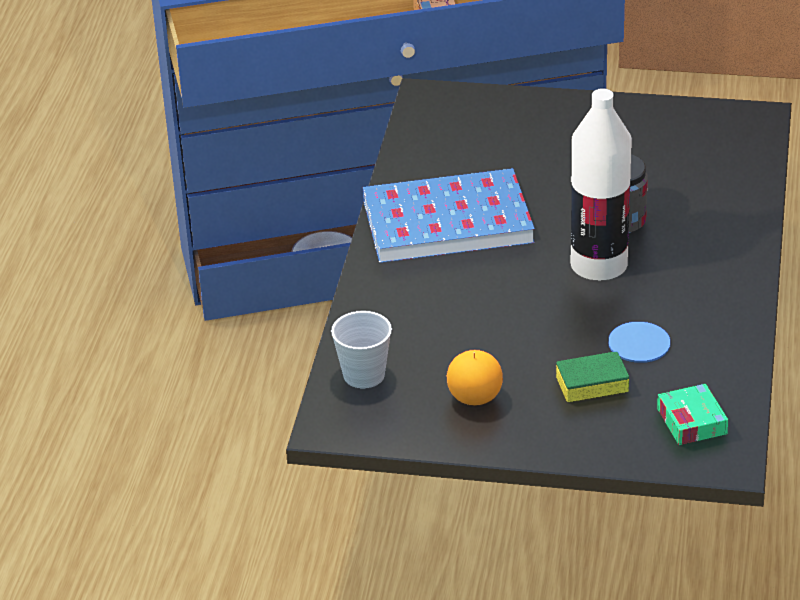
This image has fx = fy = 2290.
Depth to the bottle at x=600, y=192, please. In feet, please.
11.2 feet or so.
I need the actual distance from the bottle at x=600, y=192 to the spot at pixel x=201, y=506, not the on-screen one. In feet, please.
About 4.4 feet apart.
How much distance separates the camera from the cup at x=362, y=347? In feet, please.
Somewhere near 10.8 feet.
Measure how far the cup at x=362, y=347 and the coaster at x=639, y=342 are from each other. In feet, please.
Approximately 1.4 feet.
Can you tell how far the coaster at x=639, y=342 is from the camera? In feet, please.
It's about 11.1 feet away.
